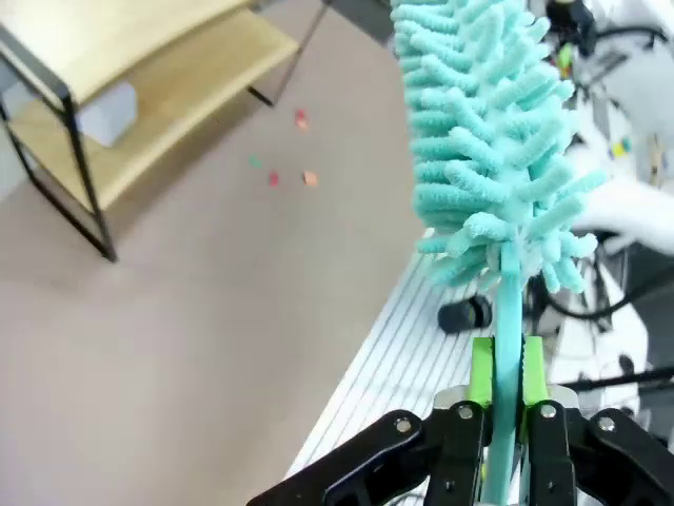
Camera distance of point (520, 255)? The camera is 13 centimeters from point (520, 255).
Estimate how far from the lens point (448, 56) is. 14 centimeters, roughly.
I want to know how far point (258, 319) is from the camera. It's roughly 60 centimeters from the lens.
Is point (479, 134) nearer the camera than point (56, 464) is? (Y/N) Y
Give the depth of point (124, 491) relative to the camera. I'd say 37 centimeters.
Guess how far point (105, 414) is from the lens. That's 40 centimeters.
